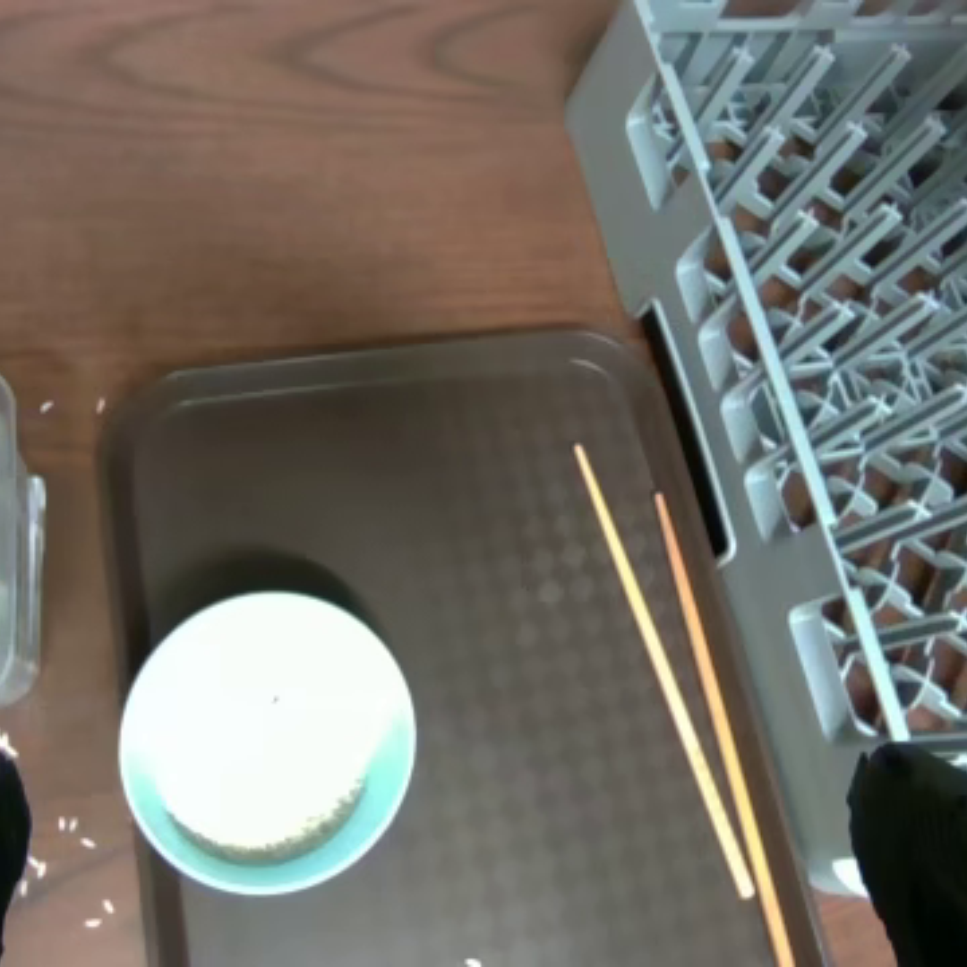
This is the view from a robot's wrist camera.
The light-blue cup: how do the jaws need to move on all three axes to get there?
From the current fingertip position, the light-blue cup is reached by moving 2.3 inches to the left, 8.9 inches down and 6.9 inches forward.
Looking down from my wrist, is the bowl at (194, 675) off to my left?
Yes.
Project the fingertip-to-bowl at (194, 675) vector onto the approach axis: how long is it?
The gripper's remaining advance to be level with the bowl at (194, 675) is 9.1 inches.
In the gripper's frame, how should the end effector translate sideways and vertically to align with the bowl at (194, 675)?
The alignment correction needed for the bowl at (194, 675) in the gripper's frame is 4.2 inches to the left and 6.6 inches down.
